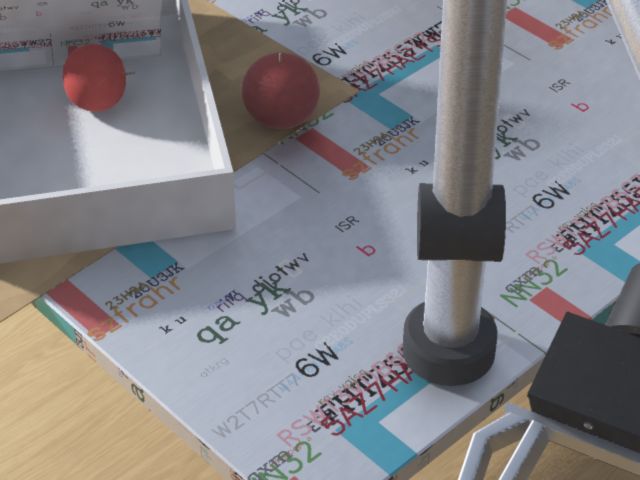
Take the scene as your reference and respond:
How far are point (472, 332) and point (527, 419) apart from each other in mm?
507

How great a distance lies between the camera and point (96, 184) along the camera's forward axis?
1.523 m

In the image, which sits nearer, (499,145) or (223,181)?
(223,181)

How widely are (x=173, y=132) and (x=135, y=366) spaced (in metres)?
0.327

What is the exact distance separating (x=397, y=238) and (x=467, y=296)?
0.207 m

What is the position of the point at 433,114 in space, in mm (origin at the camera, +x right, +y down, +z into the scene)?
(123, -136, 1613)

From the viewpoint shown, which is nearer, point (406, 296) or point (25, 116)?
point (406, 296)

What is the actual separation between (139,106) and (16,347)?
737mm

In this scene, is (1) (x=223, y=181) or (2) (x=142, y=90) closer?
(1) (x=223, y=181)

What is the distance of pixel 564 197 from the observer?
4.974 feet

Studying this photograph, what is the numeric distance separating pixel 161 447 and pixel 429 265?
3.022ft

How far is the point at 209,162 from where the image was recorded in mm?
1548

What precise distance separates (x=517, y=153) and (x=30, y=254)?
1.686ft

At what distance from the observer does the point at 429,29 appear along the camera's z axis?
1.726 m

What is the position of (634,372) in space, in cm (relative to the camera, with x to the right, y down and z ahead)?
(16.7, 7.0, 79.1)

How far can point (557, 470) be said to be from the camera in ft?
6.784

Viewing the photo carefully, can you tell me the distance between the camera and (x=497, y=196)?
1.225 m

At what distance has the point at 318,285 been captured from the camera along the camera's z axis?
1.425m

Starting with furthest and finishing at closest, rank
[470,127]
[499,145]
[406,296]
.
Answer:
1. [499,145]
2. [406,296]
3. [470,127]

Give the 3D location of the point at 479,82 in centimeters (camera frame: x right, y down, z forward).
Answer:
(12.3, -12.2, 115.2)

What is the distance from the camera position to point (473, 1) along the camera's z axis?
1.115 metres

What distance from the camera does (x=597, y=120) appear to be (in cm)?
160.6

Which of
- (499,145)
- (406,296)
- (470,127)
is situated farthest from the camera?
(499,145)
